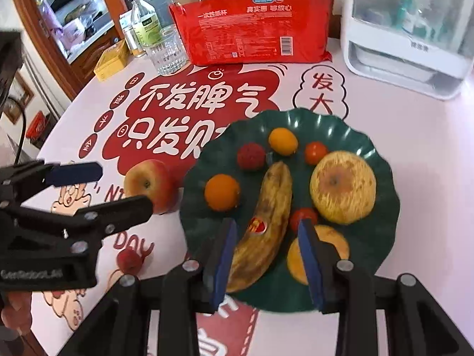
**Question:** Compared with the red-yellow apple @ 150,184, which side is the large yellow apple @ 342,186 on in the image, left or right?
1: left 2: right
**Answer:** 2

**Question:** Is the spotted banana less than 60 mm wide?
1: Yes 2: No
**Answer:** 1

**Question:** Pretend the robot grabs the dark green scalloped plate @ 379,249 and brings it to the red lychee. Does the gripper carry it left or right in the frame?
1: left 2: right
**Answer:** 1

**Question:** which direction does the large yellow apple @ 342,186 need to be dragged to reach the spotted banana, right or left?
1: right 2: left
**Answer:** 2

